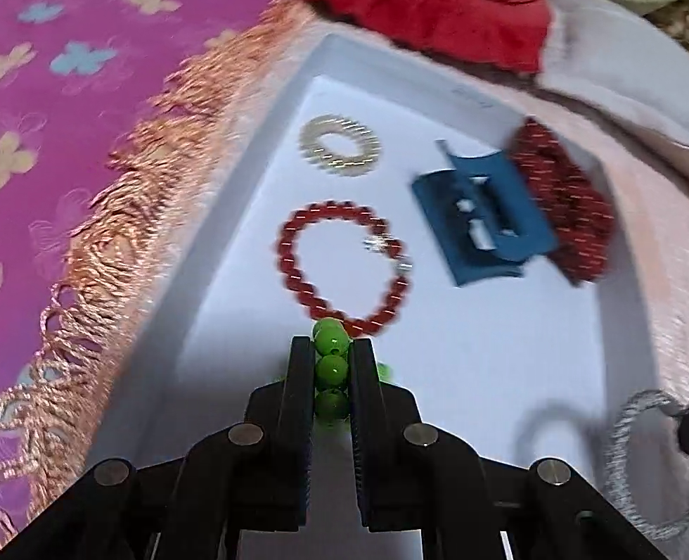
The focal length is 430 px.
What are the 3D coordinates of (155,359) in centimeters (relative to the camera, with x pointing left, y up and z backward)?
(5.9, -2.6, -12.5)

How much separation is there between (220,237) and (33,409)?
0.097 meters

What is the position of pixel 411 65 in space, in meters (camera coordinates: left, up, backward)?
(-0.043, 0.133, -0.244)

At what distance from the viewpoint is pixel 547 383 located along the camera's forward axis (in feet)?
0.606

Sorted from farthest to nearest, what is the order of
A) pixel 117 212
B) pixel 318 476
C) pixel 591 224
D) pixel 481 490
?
pixel 591 224, pixel 117 212, pixel 318 476, pixel 481 490

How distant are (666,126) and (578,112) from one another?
0.341ft

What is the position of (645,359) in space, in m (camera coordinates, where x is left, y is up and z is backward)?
(-0.157, -0.044, -0.184)

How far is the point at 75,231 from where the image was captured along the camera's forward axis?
157mm

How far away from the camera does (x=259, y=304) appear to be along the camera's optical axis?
0.529 ft

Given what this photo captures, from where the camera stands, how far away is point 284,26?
28.4cm

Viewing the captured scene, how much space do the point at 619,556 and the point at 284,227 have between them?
16.5cm

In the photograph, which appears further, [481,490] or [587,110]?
[587,110]

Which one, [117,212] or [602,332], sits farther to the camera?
[602,332]

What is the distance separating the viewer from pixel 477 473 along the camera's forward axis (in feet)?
0.233

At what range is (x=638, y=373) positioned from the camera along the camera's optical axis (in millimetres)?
184

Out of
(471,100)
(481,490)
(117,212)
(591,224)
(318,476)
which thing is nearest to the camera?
(481,490)

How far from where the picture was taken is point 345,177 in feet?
0.686

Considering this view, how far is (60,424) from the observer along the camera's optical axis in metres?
0.120

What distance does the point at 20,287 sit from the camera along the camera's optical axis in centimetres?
13.8

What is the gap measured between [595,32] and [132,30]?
44.1cm

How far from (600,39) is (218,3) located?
376 mm

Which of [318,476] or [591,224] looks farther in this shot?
[591,224]

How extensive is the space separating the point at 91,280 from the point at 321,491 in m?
0.116
